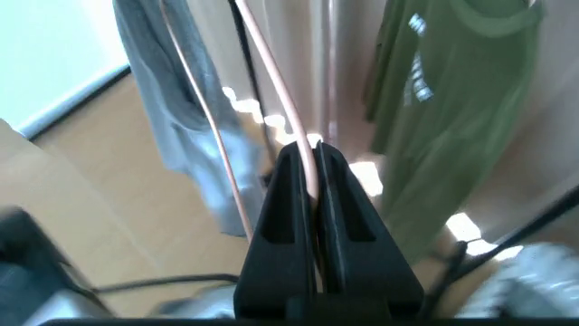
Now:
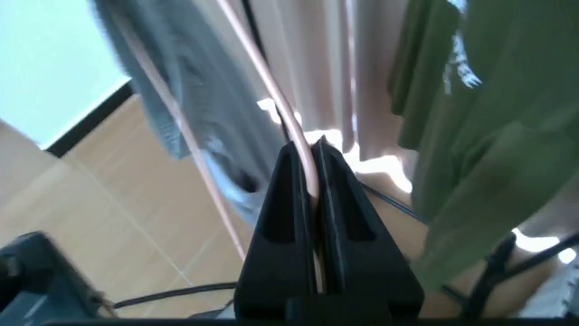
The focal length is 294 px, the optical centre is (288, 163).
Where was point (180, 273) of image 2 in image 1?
[155, 264]
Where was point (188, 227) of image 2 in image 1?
[166, 219]
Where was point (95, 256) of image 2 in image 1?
[69, 243]
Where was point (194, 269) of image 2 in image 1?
[168, 260]
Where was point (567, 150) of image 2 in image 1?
[477, 155]
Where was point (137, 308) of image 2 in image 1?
[109, 296]
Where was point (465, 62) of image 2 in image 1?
[422, 77]
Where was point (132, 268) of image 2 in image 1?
[106, 257]
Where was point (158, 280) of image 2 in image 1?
[132, 269]
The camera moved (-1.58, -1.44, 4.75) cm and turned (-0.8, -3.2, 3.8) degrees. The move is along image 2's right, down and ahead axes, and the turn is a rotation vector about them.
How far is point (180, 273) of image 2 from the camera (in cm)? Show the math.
Match in image 1: (155, 264)
Lens distortion: small
Corrected for the turn = (155, 264) rotated by (0.8, 3.2, -3.8) degrees = (181, 265)
Disparity in y = 265 − 273 = -8 px, too small to triangulate
Estimated depth ≈ 111.9 cm
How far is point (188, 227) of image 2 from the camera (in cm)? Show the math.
Match in image 1: (166, 219)
Lens distortion: small
Corrected for the turn = (166, 219) rotated by (0.8, 3.2, -3.8) degrees = (189, 221)
Disparity in y = 221 − 227 = -6 px, too small to triangulate
Estimated depth ≈ 121.2 cm
